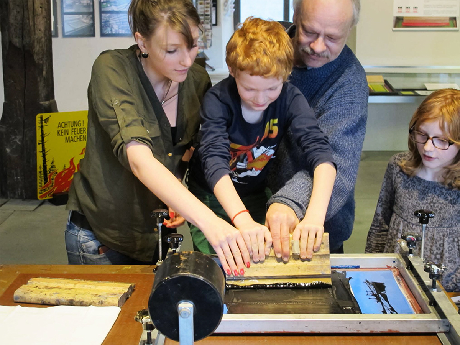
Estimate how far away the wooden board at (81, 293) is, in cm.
131.2
